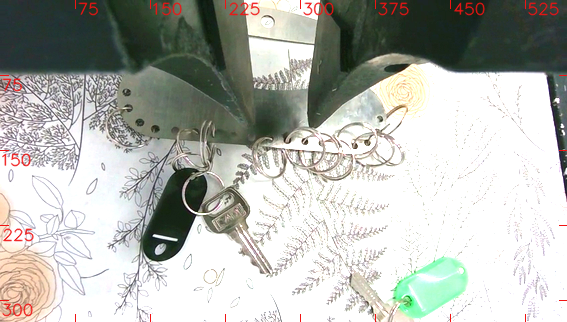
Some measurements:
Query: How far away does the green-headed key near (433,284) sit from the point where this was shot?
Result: 0.168 meters
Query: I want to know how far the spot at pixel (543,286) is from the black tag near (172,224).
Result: 0.238 meters
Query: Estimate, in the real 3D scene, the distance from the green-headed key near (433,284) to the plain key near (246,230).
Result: 0.114 meters
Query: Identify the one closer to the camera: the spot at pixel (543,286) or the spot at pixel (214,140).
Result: The spot at pixel (214,140)
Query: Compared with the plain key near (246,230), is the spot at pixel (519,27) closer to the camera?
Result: Yes
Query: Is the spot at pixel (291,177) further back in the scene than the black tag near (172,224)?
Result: Yes
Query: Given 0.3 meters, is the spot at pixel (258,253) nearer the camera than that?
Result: Yes
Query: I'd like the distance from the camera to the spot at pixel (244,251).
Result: 0.156 meters
